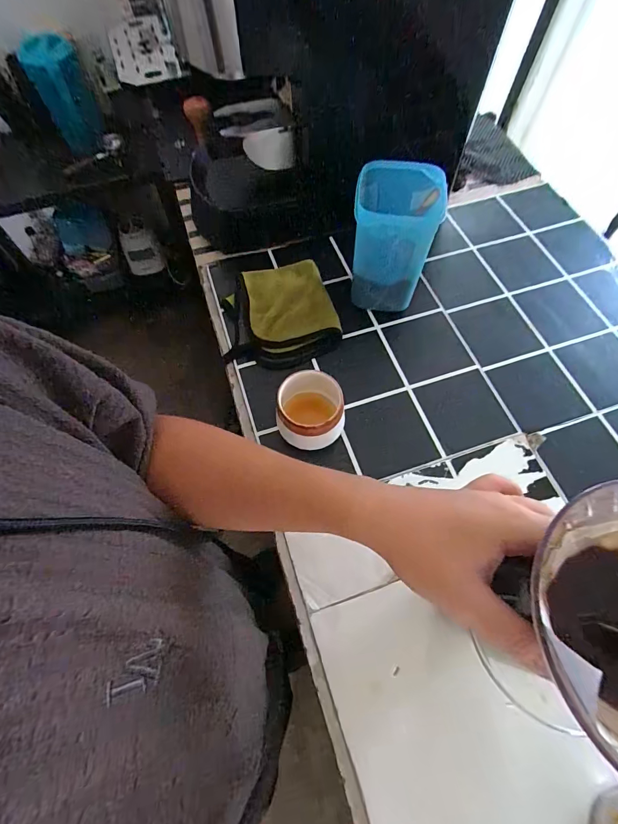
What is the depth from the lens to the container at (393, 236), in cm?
47.3
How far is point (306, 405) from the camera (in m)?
0.383
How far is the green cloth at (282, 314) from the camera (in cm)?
51.2
